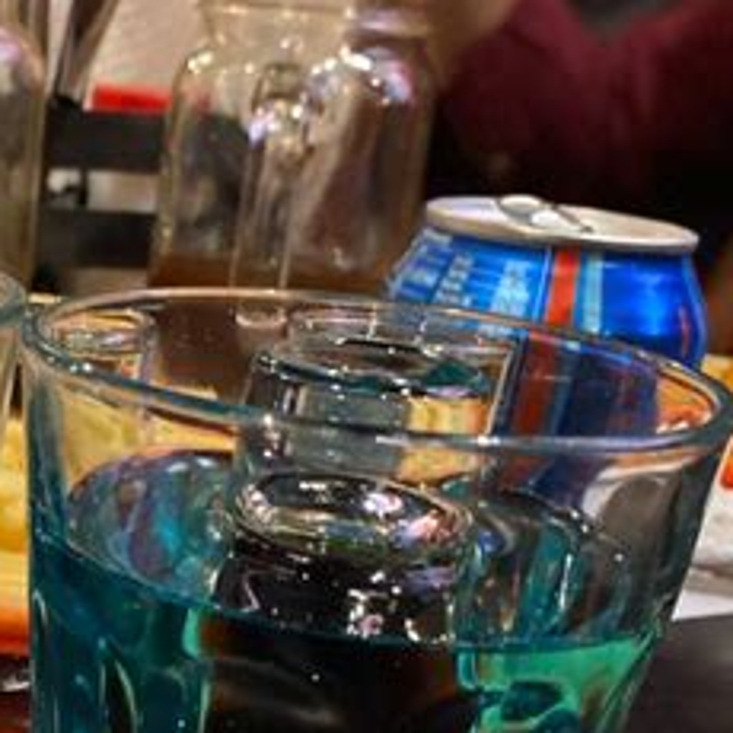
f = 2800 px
- Which is further into the scene, the glass rim at [393, 435] or the soda can at [559, 269]?
= soda can
- Which is further into the scene, the surface at [728, 180] or the surface at [342, 246]?
= surface at [728, 180]
- Which is further into the scene, the surface at [638, 135] or the surface at [642, 470]?
= surface at [638, 135]
- Distance between the soda can at [559, 269] and the glass rim at [393, 435] please
I need it in centimeters. Just the number.
= 18.4
- In the actual world, the surface at [728, 180] is how far from the surface at [342, 246]? I need it in centimeters. Just the number.
= 30.6
